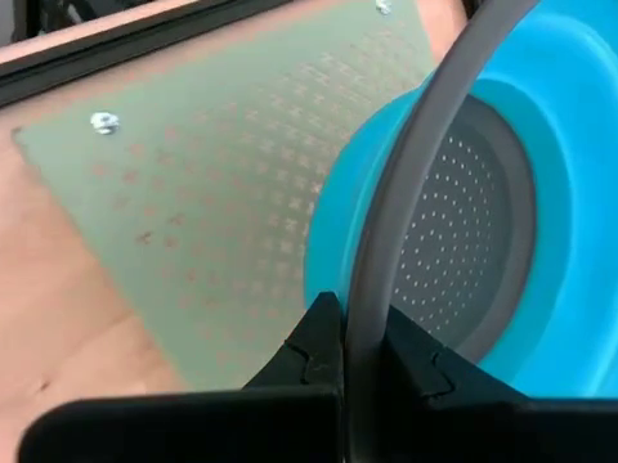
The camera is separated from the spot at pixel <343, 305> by 95 mm.
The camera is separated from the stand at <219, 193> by 183 mm.
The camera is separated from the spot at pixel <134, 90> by 163 mm.
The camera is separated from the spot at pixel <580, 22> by 134 mm.
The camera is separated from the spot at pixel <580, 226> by 175 mm.
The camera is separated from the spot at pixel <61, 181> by 149 mm.
